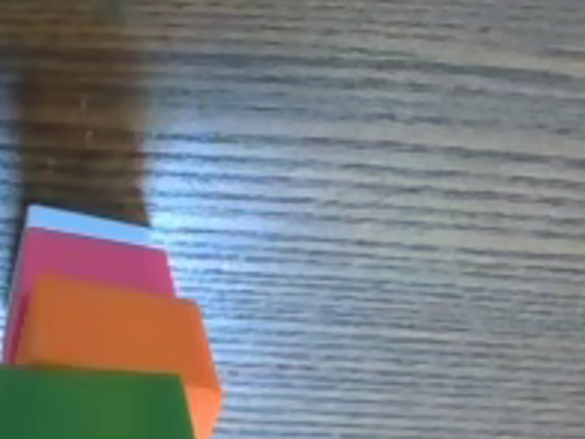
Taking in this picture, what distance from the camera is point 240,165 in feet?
0.656

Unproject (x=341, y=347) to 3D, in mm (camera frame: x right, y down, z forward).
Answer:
(10, 28, 221)

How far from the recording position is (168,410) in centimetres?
11.0

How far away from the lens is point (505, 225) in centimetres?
21.8

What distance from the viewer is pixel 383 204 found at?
210mm

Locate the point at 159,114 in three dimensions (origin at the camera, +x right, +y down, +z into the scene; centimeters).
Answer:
(-2.6, -2.1, 19.2)

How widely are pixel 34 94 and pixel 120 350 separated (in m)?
0.074

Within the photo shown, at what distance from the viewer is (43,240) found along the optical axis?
163 mm

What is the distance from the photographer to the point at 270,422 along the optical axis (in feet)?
0.736

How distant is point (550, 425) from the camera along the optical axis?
24.0 cm

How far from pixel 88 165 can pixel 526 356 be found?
0.107 meters

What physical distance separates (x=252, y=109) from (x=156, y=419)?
99 millimetres

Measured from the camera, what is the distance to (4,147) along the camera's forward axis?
0.187 meters

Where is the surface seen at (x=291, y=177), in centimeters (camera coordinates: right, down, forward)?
(-0.1, -0.8, 20.4)

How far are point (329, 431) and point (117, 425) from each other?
0.419ft

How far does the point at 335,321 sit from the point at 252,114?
0.050m

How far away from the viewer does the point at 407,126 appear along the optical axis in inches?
8.08
